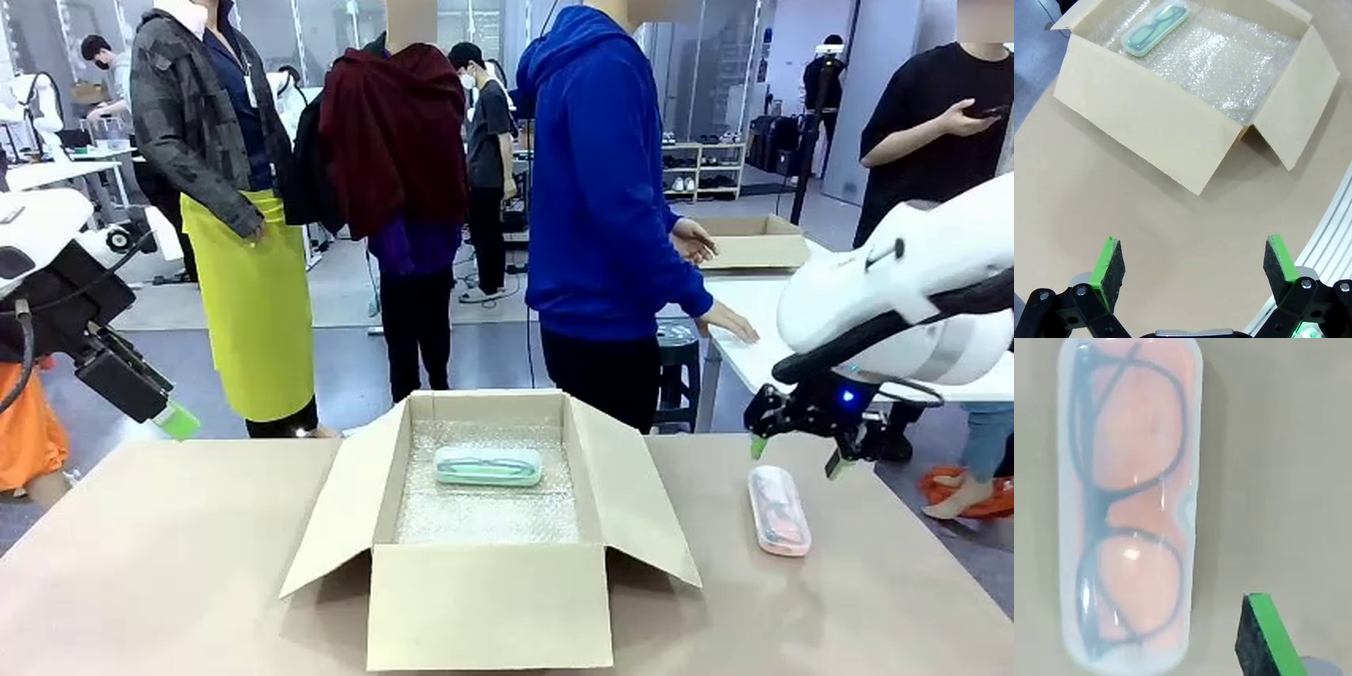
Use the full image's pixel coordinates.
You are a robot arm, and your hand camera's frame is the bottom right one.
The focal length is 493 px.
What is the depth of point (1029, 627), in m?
0.257
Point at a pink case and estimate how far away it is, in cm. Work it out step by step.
Pixel: (1130, 496)
Endpoints: (1058, 495), (1197, 500)
Span in pixels = √((1197 - 1058)² + (500 - 495)²) = 139 px
True span ≈ 6.7 cm
Distance = focal length × true span / span in pixels = 493 × 6.7 / 139 = 23.8 cm
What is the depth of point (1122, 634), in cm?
25.2
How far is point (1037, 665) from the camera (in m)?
0.263
